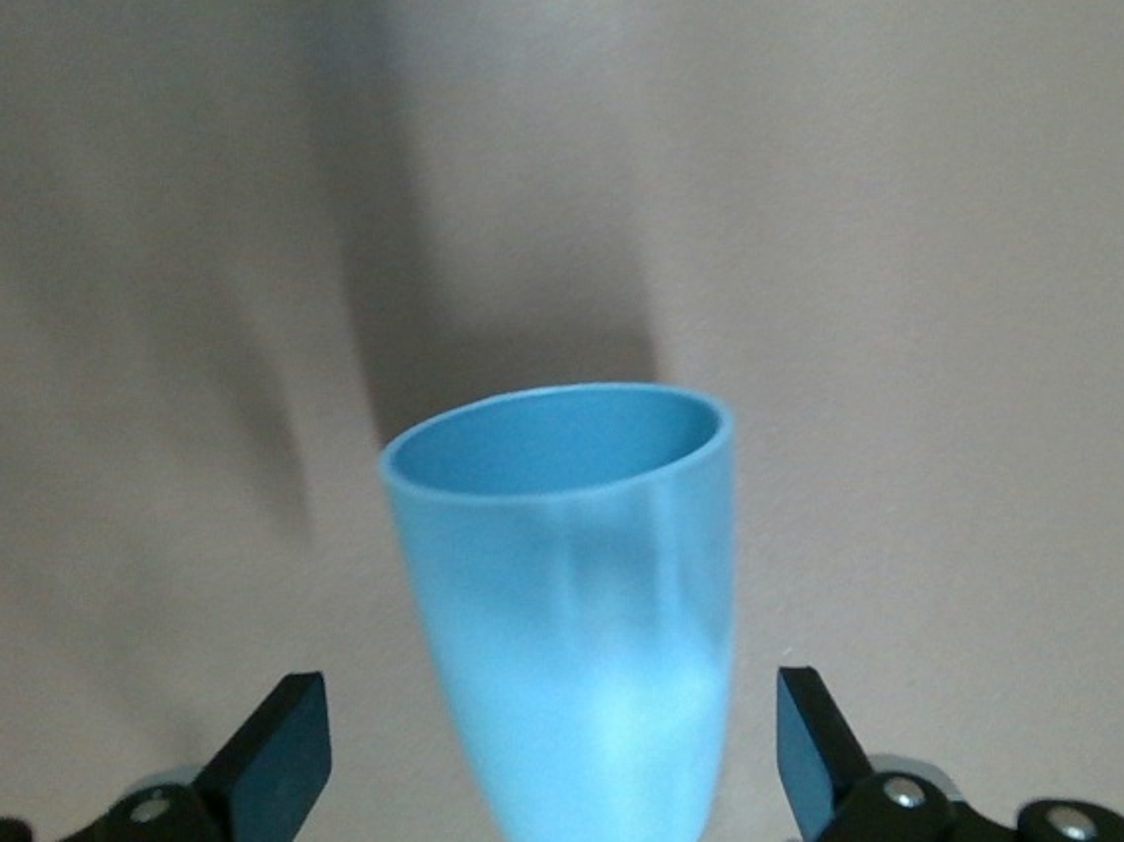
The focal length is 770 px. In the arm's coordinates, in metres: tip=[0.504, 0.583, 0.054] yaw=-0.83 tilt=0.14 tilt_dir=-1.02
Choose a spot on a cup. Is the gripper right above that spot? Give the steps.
Cup: at (572, 600)
Going straight down, the gripper lands at: (553, 683)
Error right in the image ≈ 0.002 m
Error up in the image ≈ 0.026 m
Image right, in the arm's axes = (cos(yaw), sin(yaw)) = (cos(-0.83), sin(-0.83)) = (0.675, -0.738)
Image up, in the arm's axes = (-sin(yaw), cos(yaw)) = (0.738, 0.675)
Move = error right * image right + error up * image up = 0.002 * (0.675, -0.738) + 0.026 * (0.738, 0.675) = (0.021, 0.016) m
New position = tip + move = (0.504, 0.583) + (0.021, 0.016) = (0.525, 0.599) m
Length of the move = sqrt(0.021^2 + 0.016^2) = 0.026 m
Lined up (within 0.02 m)? 0.026 >= 0.02, so no
